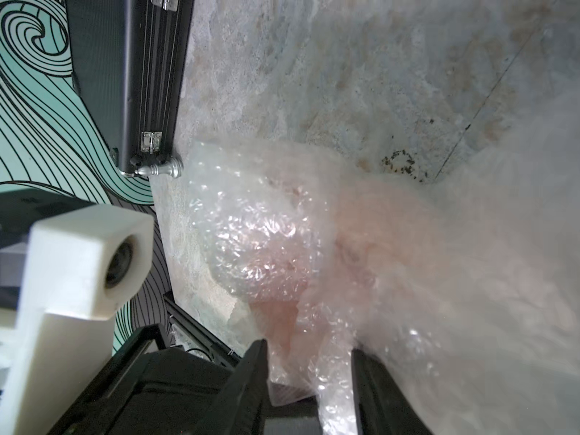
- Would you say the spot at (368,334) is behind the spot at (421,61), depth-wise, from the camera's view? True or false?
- false
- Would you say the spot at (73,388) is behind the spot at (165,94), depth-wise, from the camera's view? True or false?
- false
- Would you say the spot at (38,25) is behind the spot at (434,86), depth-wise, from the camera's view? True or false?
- true
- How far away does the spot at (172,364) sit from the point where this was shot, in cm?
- 11.7 centimeters
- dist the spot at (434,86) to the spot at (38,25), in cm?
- 58.3 centimeters
